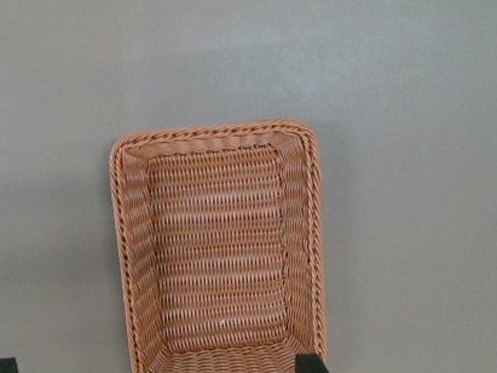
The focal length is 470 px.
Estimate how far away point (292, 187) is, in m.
0.580
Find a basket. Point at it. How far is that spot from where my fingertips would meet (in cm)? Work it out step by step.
Where the fingertips would meet: pixel (158, 363), depth ≈ 16.4 cm
Basket: pixel (217, 204), depth ≈ 60.8 cm
Forward = object depth − fingertip depth = 60.8 − 16.4 = 44.4 cm
Right of the fingertips ≈ 4.7 cm
Down from the fingertips ≈ -4.6 cm
Straight-line distance = √(forward² + right² + down²) = √(44.4² + 4.7² + (-4.6)²) = 44.9 cm
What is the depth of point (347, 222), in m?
0.608
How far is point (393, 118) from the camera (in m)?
0.582
